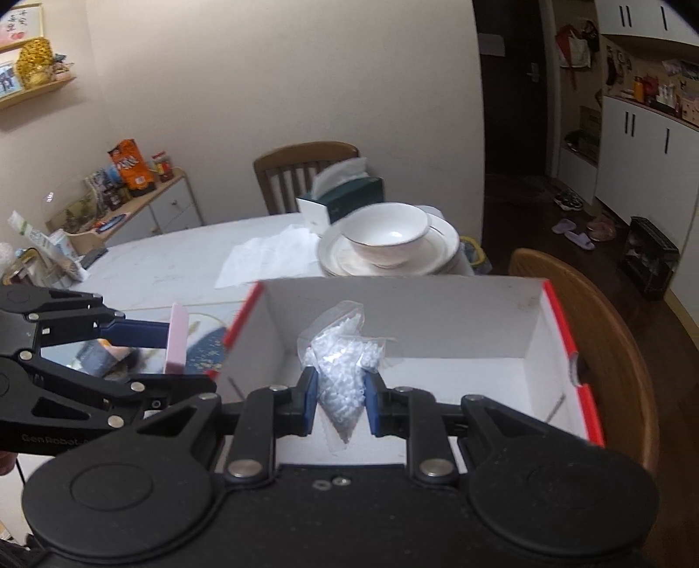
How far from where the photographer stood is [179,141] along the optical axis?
1.17 metres

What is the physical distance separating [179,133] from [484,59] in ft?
7.66

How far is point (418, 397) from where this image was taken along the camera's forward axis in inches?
3.73

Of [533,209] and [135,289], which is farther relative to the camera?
[533,209]

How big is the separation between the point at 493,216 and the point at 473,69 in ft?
4.21

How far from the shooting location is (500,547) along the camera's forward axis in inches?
1.35

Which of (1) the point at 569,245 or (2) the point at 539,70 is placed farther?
(2) the point at 539,70

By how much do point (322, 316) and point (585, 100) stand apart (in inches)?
105.97

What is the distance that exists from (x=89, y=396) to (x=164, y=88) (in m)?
1.45

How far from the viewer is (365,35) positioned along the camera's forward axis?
2.863ft

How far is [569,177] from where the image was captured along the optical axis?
2109 millimetres

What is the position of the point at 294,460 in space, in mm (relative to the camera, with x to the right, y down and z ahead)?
(-43, 147, 268)

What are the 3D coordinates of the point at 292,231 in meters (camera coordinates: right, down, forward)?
(-0.093, -0.127, 0.600)

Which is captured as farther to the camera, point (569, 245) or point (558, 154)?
point (558, 154)

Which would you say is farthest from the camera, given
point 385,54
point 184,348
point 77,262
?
point 385,54

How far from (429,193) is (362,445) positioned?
118.1 centimetres

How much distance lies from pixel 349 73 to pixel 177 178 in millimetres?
831

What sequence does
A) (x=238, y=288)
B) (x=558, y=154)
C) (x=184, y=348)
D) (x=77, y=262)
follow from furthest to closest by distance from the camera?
1. (x=558, y=154)
2. (x=77, y=262)
3. (x=238, y=288)
4. (x=184, y=348)

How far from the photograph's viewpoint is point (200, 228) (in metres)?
0.73

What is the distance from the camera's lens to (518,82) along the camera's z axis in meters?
1.98

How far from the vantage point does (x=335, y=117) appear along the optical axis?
3.574 feet

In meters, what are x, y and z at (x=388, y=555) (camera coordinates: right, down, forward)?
(0.007, 0.037, 0.036)

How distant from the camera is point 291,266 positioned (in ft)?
1.71
